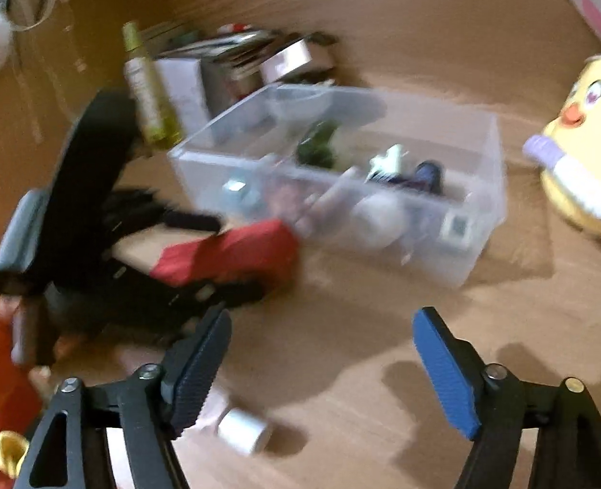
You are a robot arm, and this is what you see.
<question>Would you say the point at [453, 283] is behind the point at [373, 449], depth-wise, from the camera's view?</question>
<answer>Yes</answer>
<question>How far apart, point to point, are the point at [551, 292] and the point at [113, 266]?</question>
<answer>298 millimeters</answer>
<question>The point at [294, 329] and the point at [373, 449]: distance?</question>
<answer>94 millimeters</answer>
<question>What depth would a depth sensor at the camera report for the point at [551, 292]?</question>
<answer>167 millimeters</answer>
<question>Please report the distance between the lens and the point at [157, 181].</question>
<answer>358 millimeters</answer>
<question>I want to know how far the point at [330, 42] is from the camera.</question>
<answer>340 millimeters</answer>
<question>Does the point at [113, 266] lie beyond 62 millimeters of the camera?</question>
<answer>Yes</answer>
